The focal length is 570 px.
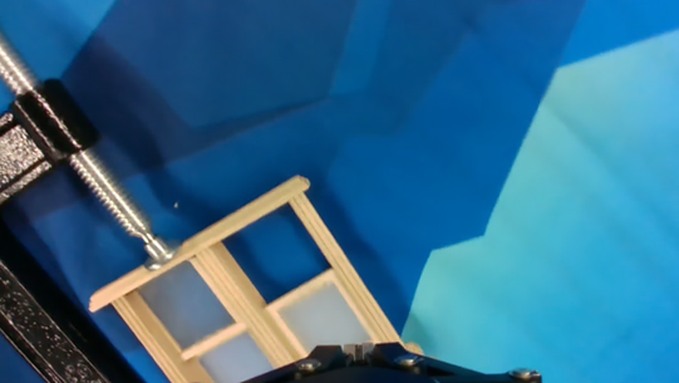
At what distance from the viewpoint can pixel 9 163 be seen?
306 millimetres

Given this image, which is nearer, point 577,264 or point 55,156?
point 55,156

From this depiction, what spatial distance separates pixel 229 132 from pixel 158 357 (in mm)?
145

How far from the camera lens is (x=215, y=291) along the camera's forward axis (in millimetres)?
342

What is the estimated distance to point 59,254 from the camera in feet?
1.135

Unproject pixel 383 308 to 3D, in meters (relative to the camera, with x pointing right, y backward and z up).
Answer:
(0.027, -0.352, -0.073)

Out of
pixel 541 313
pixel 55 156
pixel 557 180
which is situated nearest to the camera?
pixel 55 156

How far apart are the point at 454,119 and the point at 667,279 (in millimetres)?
168

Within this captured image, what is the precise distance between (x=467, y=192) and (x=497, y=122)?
4.4cm

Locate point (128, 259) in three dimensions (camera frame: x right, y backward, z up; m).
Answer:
(-0.126, -0.346, -0.041)

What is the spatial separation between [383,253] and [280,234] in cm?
6.3

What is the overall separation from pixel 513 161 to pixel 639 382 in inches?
6.98

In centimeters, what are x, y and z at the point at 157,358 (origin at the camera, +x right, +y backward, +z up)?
(-11.1, -34.9, -10.2)

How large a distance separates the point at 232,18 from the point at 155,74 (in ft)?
0.173

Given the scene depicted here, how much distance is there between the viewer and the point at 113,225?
340 mm

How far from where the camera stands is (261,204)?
319mm

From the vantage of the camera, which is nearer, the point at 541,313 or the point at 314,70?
the point at 314,70

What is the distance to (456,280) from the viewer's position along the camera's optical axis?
34.6cm

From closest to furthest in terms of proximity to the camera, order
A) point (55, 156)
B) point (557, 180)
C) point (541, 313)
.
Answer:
point (55, 156) → point (557, 180) → point (541, 313)

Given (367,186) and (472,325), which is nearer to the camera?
(367,186)

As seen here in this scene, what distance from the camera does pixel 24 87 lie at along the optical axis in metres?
0.291

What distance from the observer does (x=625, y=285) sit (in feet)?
1.128

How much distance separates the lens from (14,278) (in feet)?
1.082
